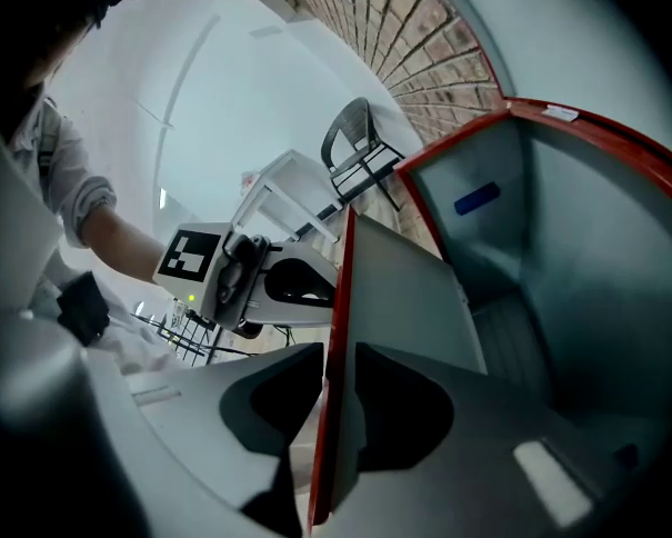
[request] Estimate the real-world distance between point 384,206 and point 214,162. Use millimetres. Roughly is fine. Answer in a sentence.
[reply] The estimated distance from point 214,162 to point 384,206 is 1771 mm.
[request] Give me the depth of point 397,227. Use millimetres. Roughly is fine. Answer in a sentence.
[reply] From the viewpoint of this photo, point 397,227 is 923 mm away.
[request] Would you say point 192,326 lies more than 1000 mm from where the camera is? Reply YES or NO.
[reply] YES
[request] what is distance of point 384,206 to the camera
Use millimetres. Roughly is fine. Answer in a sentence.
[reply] Point 384,206 is at a depth of 1129 mm.
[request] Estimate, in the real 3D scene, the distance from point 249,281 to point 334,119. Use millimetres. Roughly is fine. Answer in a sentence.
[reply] Measured in 3D, the distance from point 249,281 to point 334,119 is 1410 mm.
